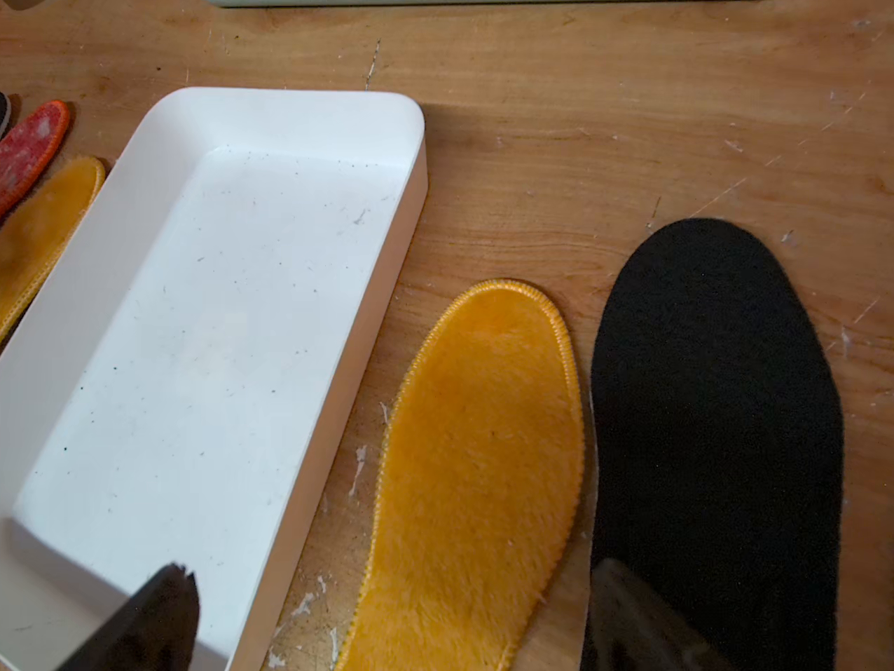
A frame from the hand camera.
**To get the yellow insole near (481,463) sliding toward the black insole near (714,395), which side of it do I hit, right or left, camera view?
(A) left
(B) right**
A

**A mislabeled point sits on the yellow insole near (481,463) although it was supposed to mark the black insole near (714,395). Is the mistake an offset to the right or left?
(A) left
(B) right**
A

